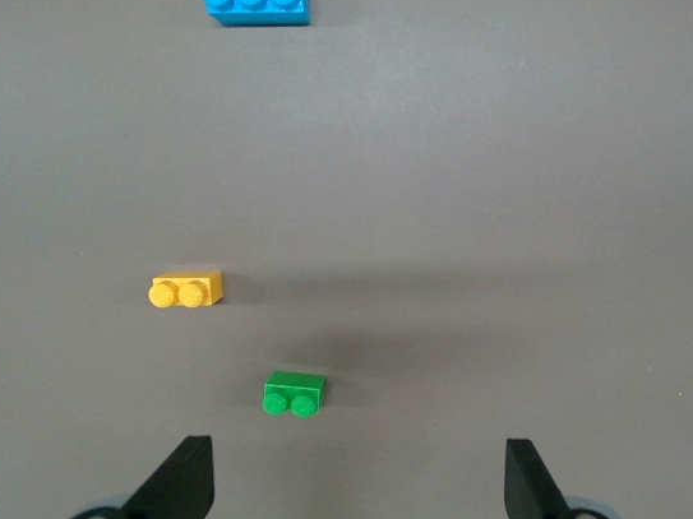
<question>By how much should the gripper move forward to bring its tips level with the green brick at 294,394, in cm? Roughly is fine. Tell me briefly.</question>
<answer>Estimated 38 centimetres.</answer>
<question>By how much should the gripper move forward to bring its tips level with the yellow block at 184,292, in cm? Roughly is fine. Tell me briefly.</question>
<answer>Estimated 36 centimetres.</answer>
<question>How far do the fingertips need to slide left or right to match up with the green brick at 294,394, in cm? Roughly is fine. Tell me briefly.</question>
<answer>From here, 10 centimetres to the left.</answer>
<question>Does the yellow block at 184,292 appear on the right-hand side relative to the gripper? Yes or no?</question>
<answer>No</answer>
